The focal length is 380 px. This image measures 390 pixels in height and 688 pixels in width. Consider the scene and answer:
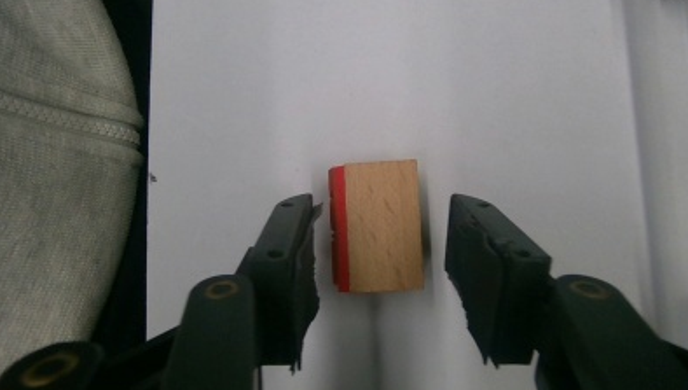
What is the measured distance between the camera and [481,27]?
123mm

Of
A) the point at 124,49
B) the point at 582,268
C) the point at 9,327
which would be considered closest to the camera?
the point at 582,268

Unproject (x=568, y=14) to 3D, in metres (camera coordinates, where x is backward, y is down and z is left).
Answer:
(-0.122, -0.058, -0.073)

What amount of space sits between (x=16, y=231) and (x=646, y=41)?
231mm

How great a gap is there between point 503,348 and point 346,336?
5.8 cm

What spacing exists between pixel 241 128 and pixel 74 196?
3.49 inches

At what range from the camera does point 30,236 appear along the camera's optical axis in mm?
148

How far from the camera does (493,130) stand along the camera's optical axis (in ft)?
0.39

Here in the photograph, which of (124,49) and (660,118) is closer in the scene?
(660,118)

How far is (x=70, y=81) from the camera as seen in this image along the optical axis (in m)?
0.17

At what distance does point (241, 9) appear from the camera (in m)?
0.13

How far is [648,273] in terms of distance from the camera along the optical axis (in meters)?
0.11

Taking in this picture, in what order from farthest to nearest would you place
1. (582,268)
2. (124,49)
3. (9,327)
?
(124,49) > (9,327) > (582,268)

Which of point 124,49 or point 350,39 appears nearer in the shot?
point 350,39

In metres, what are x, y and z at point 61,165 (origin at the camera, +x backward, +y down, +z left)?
(-0.157, -0.012, 0.116)

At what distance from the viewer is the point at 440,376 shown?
0.12 metres

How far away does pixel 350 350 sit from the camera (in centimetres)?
11.9

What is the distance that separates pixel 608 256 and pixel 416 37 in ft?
0.30

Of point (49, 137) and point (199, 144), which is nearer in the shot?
point (199, 144)

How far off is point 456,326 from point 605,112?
0.08 meters

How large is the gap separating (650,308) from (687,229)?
0.03 meters

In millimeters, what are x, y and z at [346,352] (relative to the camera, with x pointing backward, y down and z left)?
(-119, 49, -1)

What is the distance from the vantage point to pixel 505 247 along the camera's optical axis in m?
0.07
